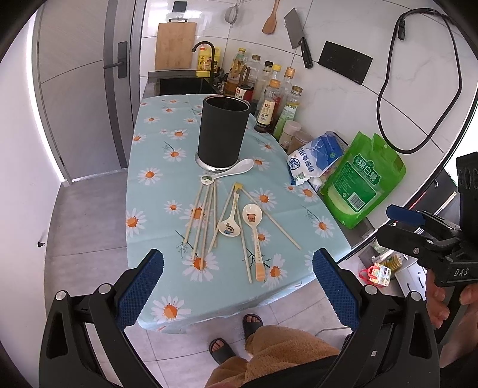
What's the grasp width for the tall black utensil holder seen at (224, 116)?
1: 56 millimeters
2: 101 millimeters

2

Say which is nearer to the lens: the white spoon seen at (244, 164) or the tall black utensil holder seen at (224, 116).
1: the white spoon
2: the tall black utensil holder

2

